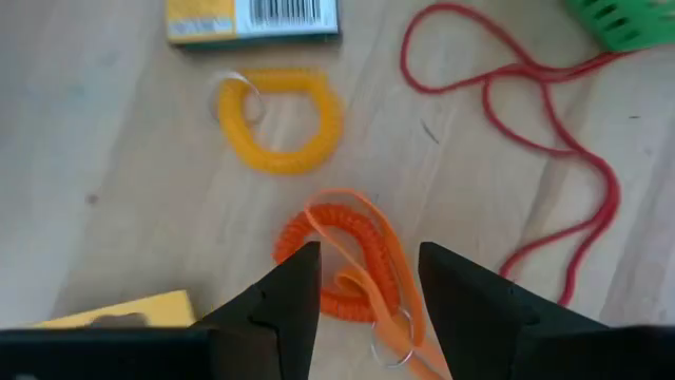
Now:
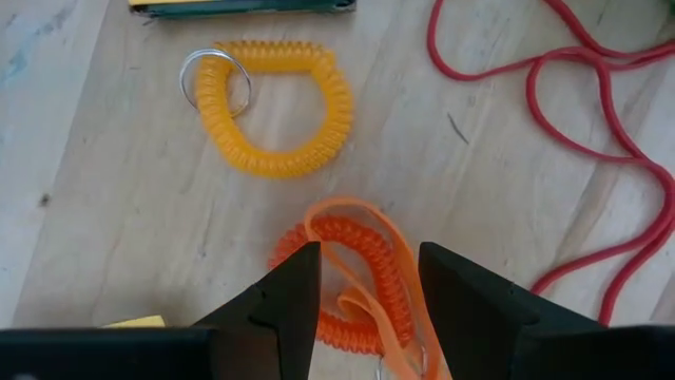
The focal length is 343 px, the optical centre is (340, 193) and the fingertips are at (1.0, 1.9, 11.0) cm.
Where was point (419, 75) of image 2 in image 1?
[395, 90]
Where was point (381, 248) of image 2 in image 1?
[371, 231]
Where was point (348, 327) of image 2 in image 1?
[344, 300]
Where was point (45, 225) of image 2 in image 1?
[90, 220]
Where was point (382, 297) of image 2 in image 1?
[373, 273]
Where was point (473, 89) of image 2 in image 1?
[439, 99]
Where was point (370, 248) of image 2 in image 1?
[362, 231]
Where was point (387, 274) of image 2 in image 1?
[377, 253]
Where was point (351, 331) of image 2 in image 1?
[347, 304]
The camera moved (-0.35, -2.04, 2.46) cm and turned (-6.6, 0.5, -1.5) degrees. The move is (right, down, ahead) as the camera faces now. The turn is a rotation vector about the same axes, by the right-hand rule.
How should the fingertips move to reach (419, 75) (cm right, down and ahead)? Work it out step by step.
In image 1: (395, 90)
Lens distortion: small
With the camera's turn undone = (395, 90) rotated by (6.6, -0.5, 1.5) degrees = (398, 47)
Disparity in y = 47 − 75 = -28 px
Pixels from centre = 47 − 193 = -146 px
Depth = (focal length × move down − pixels from centre × move ahead) ÷ disparity = (343 × (-2.04) − (-146) × 2.46) ÷ (-28) = (-699.72 − (-359.16)) ÷ (-28) = -340.56 ÷ (-28) = 12.2 cm
Right of the camera = (x − centre x) × depth ÷ focal length = (419 − 340) × 12.2 ÷ 343 = 2.8 cm
Down from the camera = (y − centre y) × depth ÷ focal length = (75 − 193) × 12.2 ÷ 343 = -4.2 cm
Offset = (right, down, depth) − fingertips = (2.8, -4.2, 12.2) − (1.0, 1.9, 11.0) = (1.8, -6.1, 1.2) cm
Between the fingers? no
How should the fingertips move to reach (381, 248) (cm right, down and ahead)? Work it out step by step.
In image 1: (371, 231)
Lens distortion: small
With the camera's turn undone = (371, 231) rotated by (6.6, -0.5, 1.5) degrees = (367, 192)
Disparity in y = 192 − 248 = -56 px
Pixels from centre = 192 − 193 = -1 px
Depth = (focal length × move down − pixels from centre × move ahead) ÷ disparity = (343 × (-2.04) − (-1) × 2.46) ÷ (-56) = (-699.72 − (-2.46)) ÷ (-56) = -697.26 ÷ (-56) = 12.5 cm
Right of the camera = (x − centre x) × depth ÷ focal length = (381 − 340) × 12.5 ÷ 343 = 1.5 cm
Down from the camera = (y − centre y) × depth ÷ focal length = (248 − 193) × 12.5 ÷ 343 = 2.0 cm
Offset = (right, down, depth) − fingertips = (1.5, 2.0, 12.5) − (1.0, 1.9, 11.0) = (0.5, 0.1, 1.5) cm
Between the fingers? maybe
